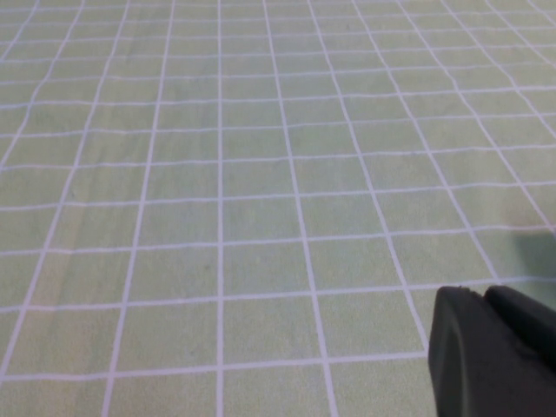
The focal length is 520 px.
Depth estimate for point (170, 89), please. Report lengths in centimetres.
44.6 centimetres

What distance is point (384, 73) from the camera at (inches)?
18.4 inches

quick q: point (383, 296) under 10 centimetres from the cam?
No

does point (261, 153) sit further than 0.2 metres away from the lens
Yes

